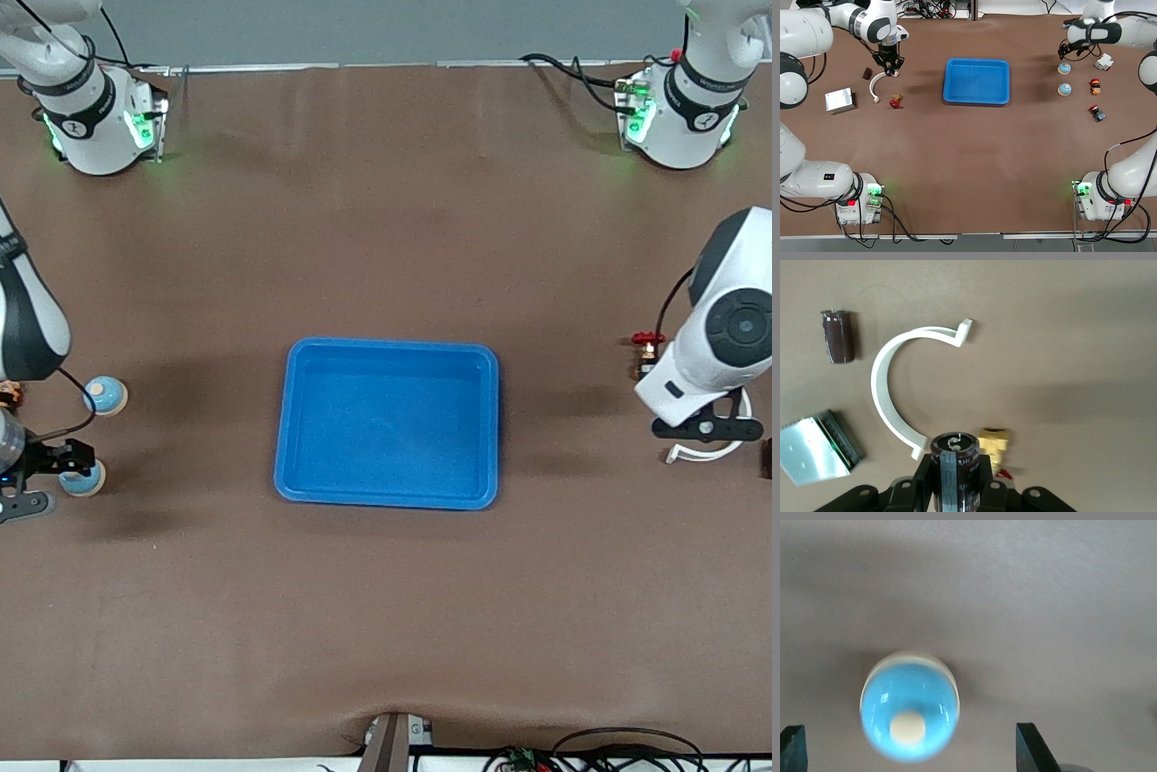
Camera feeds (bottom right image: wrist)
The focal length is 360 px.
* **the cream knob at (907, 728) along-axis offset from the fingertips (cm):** 2.3
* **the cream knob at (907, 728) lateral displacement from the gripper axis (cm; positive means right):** -0.3
